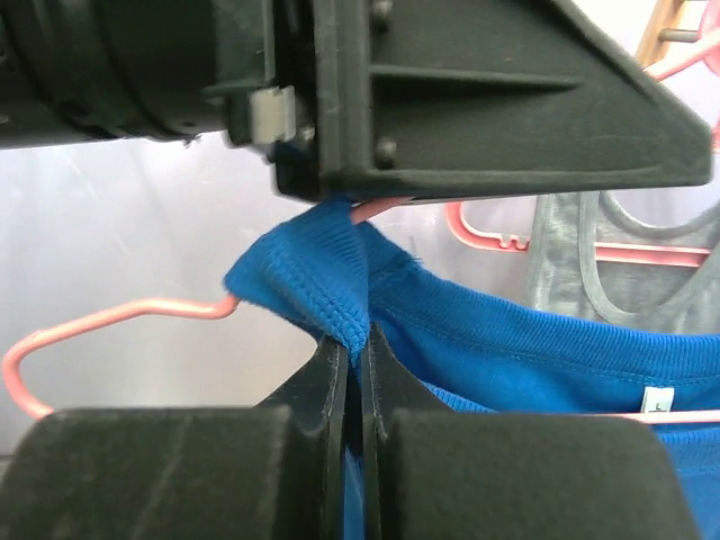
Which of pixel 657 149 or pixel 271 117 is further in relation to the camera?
pixel 657 149

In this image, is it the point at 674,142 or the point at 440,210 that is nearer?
the point at 674,142

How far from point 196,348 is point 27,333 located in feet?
0.619

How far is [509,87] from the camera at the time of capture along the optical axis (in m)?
0.092

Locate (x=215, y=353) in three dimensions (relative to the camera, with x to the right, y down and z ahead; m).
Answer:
(-0.186, 0.101, 0.567)

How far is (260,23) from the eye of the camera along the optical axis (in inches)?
3.02

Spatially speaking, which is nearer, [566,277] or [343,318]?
[343,318]

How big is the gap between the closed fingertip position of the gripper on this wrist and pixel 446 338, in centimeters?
4.0

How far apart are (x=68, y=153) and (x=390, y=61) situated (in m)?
0.445

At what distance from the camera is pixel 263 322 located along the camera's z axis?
1.812 feet

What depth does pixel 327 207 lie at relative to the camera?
0.381 feet

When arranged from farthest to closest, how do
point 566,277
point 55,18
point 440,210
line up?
point 440,210 > point 566,277 > point 55,18

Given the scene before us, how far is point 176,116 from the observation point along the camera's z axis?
0.111 metres

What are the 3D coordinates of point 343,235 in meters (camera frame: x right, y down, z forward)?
(-0.005, -0.011, 0.122)

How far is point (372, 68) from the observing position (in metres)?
0.084

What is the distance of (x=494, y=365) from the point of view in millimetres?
173

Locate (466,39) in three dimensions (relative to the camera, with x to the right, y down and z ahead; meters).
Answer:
(0.022, -0.049, 0.091)

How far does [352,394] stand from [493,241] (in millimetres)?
349

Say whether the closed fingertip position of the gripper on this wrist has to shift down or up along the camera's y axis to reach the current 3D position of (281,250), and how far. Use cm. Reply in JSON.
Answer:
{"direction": "up", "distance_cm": 2.5}

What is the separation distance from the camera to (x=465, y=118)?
0.094 meters

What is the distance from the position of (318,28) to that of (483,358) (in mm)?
132

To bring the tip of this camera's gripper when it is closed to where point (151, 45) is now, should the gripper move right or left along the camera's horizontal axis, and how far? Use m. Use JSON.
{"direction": "left", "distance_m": 0.044}

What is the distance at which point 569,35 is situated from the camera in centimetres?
9.3

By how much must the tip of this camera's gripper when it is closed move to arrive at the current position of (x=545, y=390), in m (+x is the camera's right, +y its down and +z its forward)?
(0.076, 0.027, 0.027)

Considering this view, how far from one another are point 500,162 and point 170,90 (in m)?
0.077

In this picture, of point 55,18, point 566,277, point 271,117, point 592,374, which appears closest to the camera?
point 271,117

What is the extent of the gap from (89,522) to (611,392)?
0.633 ft
